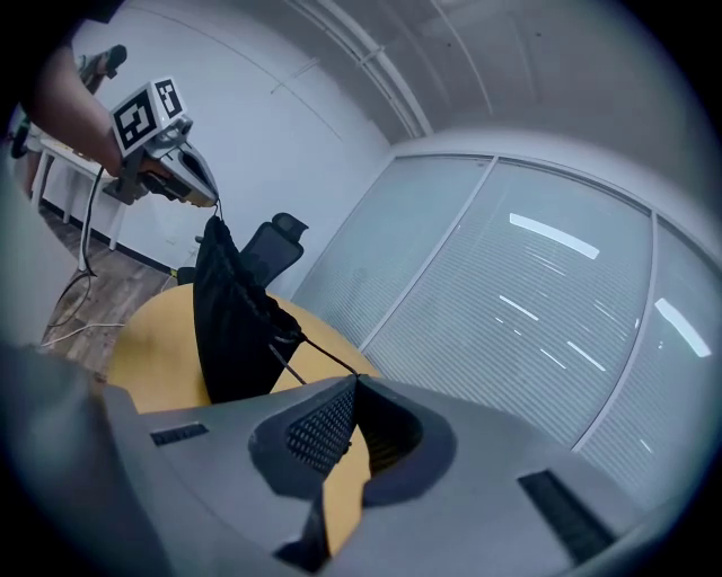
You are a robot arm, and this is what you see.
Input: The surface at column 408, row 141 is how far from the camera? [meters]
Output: approx. 1.47 meters
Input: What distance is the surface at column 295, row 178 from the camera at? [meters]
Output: approx. 1.29 meters
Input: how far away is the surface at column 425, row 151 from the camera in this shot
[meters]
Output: approx. 1.24 meters
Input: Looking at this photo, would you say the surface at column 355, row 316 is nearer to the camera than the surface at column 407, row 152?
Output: yes
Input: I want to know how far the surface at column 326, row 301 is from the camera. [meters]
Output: approx. 1.33 meters
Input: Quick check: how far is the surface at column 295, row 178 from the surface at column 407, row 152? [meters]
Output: approx. 1.13 meters
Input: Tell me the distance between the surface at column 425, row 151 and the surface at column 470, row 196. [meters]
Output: approx. 0.82 meters
